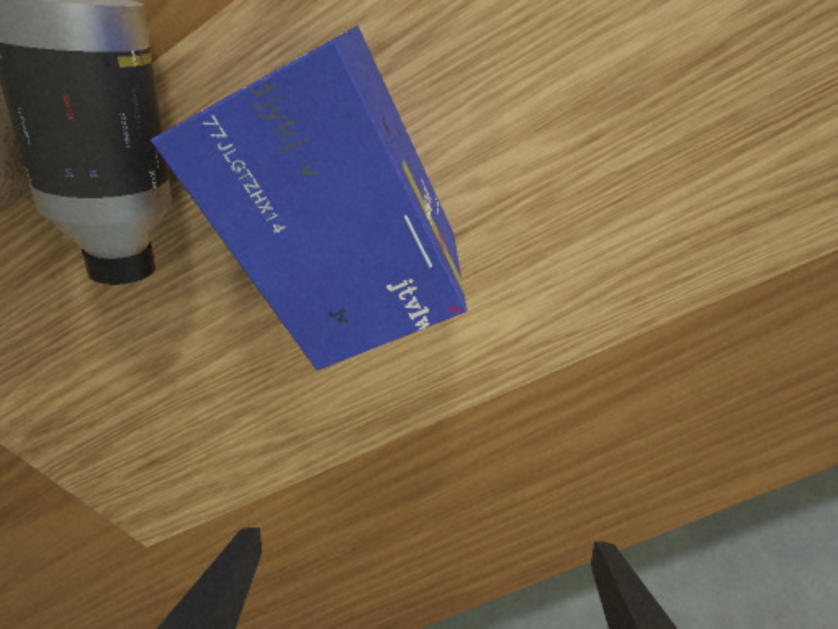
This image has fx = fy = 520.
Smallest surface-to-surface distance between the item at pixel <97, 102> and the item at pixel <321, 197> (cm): 2.1
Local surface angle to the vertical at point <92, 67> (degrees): 52
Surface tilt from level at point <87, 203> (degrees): 14
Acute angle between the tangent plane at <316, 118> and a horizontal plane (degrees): 0
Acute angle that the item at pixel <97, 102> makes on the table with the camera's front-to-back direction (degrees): 7
